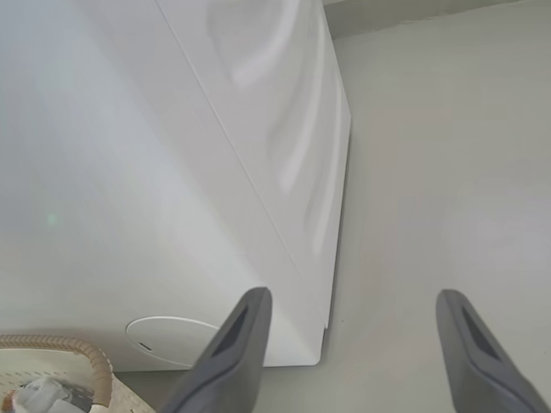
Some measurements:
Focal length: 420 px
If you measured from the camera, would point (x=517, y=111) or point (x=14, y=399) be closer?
Point (x=14, y=399), I think.

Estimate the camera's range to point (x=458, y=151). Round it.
58 centimeters, roughly.

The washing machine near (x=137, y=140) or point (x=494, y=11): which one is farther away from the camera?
Point (x=494, y=11) is deeper.

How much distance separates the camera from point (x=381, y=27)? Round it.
It's 93 centimeters away.

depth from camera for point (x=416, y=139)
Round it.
Roughly 63 centimeters from the viewpoint.

